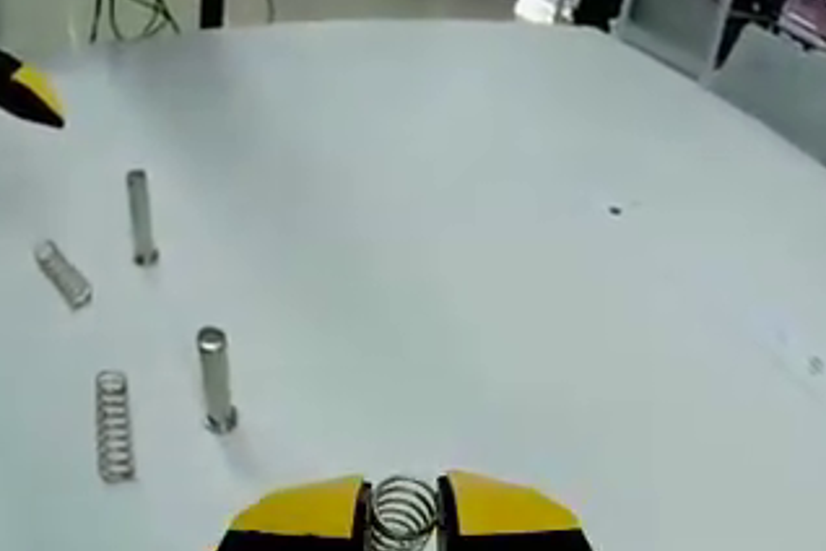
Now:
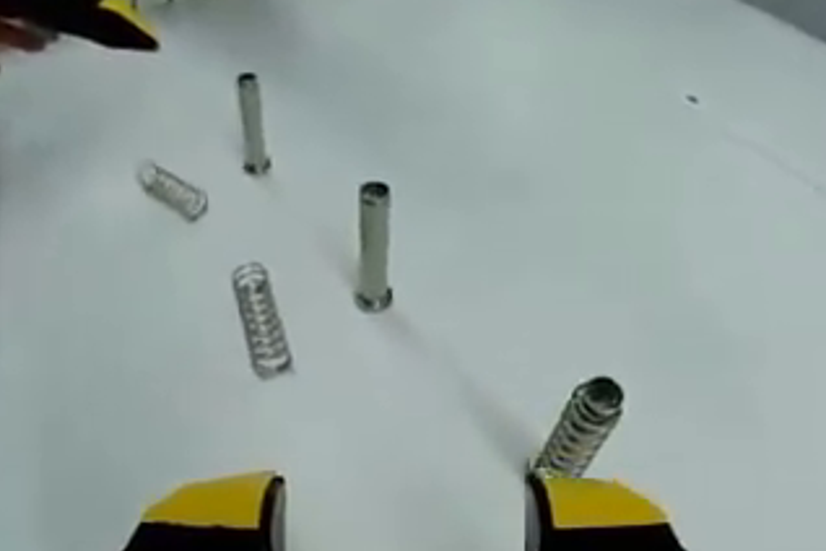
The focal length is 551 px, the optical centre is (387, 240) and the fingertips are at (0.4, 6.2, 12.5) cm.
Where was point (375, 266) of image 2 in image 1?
[216, 397]
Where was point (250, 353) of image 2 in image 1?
[99, 457]
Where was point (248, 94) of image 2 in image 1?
[137, 191]
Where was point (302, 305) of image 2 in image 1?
[155, 415]
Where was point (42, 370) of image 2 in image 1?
out of view
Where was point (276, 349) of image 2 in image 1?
[124, 456]
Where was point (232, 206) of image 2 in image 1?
[112, 301]
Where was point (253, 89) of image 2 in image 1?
[142, 186]
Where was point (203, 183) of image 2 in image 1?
[90, 272]
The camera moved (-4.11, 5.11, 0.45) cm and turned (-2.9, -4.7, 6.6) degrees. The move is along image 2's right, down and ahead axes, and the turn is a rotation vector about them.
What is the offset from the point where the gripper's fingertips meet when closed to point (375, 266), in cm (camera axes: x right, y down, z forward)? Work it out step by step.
In image 1: (216, 397)
Lens distortion: too large to triangulate
Estimated depth ≈ 21.5 cm
Right of the camera = (x − centre x) × depth / focal length = (375 − 387) × 21.5 / 551 = -0.5 cm
Down from the camera = (y − centre y) × depth / focal length = (266 − 240) × 21.5 / 551 = 1.0 cm
Offset = (right, down, depth) − fingertips = (-0.5, 1.0, 21.5) − (0.4, 6.2, 12.5) = (-0.9, -5.2, 9.0) cm
If I closed now, would that point be between the fingertips? no
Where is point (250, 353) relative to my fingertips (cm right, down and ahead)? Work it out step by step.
In image 1: (99, 457)
Lens distortion: too large to triangulate
Estimated depth ≈ 20.8 cm
Right of the camera ≈ -5.4 cm
Down from the camera ≈ 4.5 cm
Offset = (right, down, depth) − fingertips = (-5.4, 4.5, 20.8) − (0.4, 6.2, 12.5) = (-5.8, -1.7, 8.3) cm
If I closed now, would that point be between the fingertips? no
